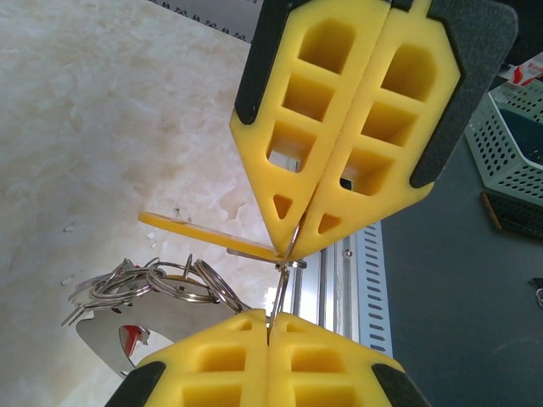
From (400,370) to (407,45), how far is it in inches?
2.65

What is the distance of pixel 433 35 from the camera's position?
71 mm

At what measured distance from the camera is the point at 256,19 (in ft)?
2.057

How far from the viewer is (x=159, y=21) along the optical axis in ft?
1.764

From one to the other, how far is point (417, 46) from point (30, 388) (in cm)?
30.8

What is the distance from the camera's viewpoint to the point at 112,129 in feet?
1.268

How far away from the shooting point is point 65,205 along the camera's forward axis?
318mm

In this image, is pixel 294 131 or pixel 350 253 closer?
pixel 294 131

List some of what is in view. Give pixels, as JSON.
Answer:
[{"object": "silvery key", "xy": [106, 335]}]

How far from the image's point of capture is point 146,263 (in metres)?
0.315

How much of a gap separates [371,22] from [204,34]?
22.24 inches

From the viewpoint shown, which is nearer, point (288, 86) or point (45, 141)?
point (288, 86)

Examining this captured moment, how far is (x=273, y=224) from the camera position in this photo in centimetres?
8.7

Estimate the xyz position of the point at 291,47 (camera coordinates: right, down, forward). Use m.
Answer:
(0.006, -0.036, 0.075)

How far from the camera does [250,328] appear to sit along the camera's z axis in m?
0.082

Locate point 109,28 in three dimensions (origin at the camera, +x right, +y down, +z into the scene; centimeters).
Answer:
(-23.0, -26.2, 48.6)
